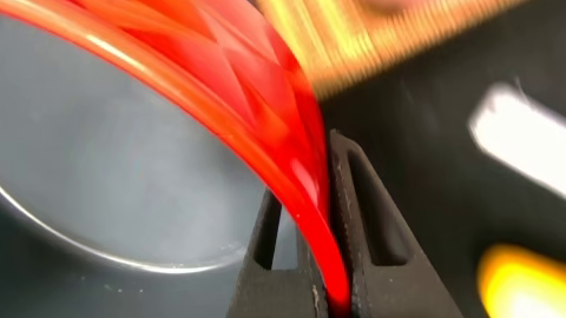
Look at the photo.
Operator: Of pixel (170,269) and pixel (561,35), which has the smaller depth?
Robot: pixel (170,269)
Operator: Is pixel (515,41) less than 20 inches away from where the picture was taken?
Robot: Yes
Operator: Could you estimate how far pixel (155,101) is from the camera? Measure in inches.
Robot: 4.8
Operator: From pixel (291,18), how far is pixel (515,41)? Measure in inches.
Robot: 5.9
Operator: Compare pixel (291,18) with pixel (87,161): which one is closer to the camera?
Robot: pixel (87,161)
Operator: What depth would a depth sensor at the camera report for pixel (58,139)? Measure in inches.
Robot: 5.2
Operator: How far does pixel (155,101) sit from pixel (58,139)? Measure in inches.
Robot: 1.6
